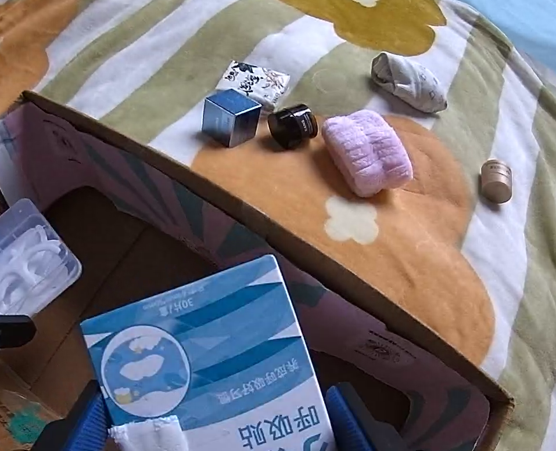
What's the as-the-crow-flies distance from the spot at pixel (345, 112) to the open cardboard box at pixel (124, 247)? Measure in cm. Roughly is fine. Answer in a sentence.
The Euclidean distance from the spot at pixel (345, 112) to the open cardboard box at pixel (124, 247) measures 24 centimeters.
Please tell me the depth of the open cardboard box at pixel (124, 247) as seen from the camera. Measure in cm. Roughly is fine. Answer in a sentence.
From the viewpoint of this photo, the open cardboard box at pixel (124, 247) is 25 centimeters away.
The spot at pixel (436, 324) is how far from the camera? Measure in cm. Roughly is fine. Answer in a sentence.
The spot at pixel (436, 324) appears at a camera distance of 23 centimeters.
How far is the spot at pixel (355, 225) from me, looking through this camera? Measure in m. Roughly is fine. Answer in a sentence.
In this image, the depth of the spot at pixel (355, 225) is roughly 0.26 meters.
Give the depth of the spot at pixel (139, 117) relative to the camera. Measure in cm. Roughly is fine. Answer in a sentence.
The spot at pixel (139, 117) has a depth from the camera of 30 centimeters.
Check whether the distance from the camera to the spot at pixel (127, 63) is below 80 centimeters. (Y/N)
Y.
